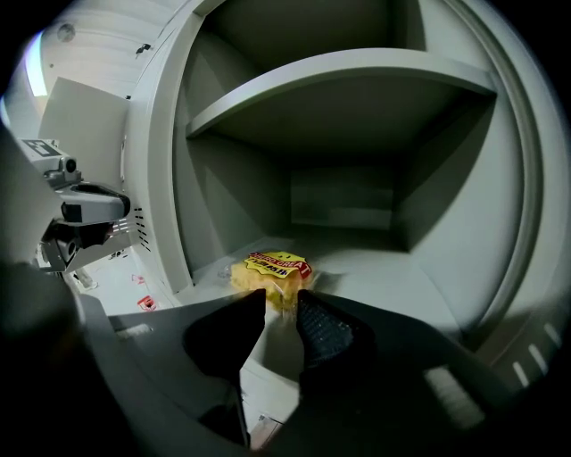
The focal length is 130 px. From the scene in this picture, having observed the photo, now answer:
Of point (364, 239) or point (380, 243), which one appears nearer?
point (380, 243)

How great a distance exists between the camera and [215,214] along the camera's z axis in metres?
0.20

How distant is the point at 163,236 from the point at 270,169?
11.32 inches

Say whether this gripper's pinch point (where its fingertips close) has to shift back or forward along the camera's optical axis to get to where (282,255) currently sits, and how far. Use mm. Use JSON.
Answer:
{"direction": "forward", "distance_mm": 48}

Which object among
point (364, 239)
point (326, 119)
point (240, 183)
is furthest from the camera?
point (364, 239)

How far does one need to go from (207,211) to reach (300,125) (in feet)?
0.59

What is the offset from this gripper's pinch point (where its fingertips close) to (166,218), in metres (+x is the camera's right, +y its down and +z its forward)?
(-0.114, -0.060, 0.006)

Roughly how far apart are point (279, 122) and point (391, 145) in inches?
8.04

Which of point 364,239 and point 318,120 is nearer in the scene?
point 318,120

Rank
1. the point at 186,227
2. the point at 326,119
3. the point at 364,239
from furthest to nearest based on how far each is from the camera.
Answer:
the point at 364,239 > the point at 186,227 > the point at 326,119

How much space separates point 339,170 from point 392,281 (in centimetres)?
34.7

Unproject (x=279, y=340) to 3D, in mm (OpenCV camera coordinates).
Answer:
(-3, 89, 86)

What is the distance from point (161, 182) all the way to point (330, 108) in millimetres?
189

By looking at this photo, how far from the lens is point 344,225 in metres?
0.41

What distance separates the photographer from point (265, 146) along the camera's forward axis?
25.4 cm

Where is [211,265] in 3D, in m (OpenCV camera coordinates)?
(-0.113, 0.064, 0.193)

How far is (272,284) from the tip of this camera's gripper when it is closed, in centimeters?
0.7

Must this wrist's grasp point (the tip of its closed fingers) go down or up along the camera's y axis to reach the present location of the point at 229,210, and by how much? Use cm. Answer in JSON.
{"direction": "up", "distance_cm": 8.0}

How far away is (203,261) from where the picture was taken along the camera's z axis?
187 mm

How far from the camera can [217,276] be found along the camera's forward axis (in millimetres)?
166

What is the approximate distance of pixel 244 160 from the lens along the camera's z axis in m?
0.24

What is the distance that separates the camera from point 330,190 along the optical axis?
40.9cm

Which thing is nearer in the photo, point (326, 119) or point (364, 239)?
point (326, 119)

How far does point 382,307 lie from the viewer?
105 mm

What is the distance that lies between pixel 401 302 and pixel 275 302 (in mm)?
132

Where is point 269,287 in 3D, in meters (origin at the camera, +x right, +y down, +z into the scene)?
(-0.012, 0.055, 0.112)

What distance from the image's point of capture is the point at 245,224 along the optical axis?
271 mm
